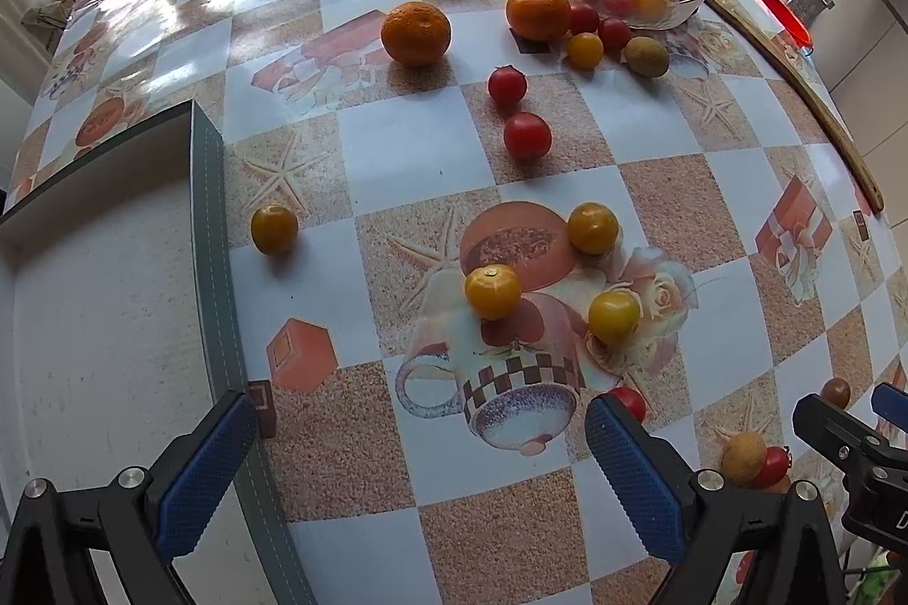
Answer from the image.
- In the real world, how wide is the yellow tomato at column 491, row 289?
- Close to 0.8 inches.
- distance camera the kiwi at column 647, row 58
- Its depth is about 6.8 inches.
